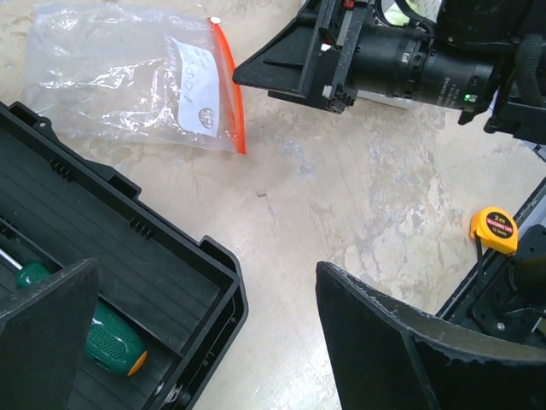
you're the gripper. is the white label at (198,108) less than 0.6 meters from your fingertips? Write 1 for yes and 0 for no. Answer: 1
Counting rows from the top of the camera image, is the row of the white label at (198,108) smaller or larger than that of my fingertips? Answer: smaller
